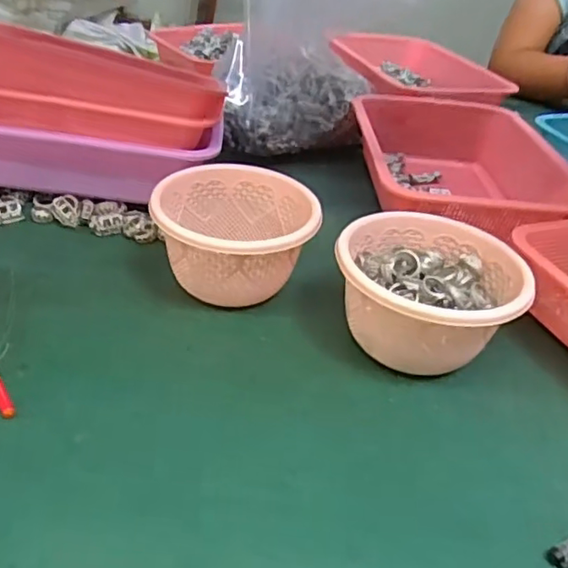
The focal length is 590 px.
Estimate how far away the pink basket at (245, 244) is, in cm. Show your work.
Endpoints: (149, 212), (322, 212)
Physical size ≈ 16.2 cm
Size in the image = 322 − 149 = 173 px
Depth = focal length × physical size ÷ size in the image = 590 × 16.2 ÷ 173 = 55.2 cm
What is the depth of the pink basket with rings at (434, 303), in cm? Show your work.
Endpoints: (344, 293), (536, 293)
Physical size ≈ 16.2 cm
Size in the image = 536 − 344 = 192 px
Depth = focal length × physical size ÷ size in the image = 590 × 16.2 ÷ 192 = 49.8 cm
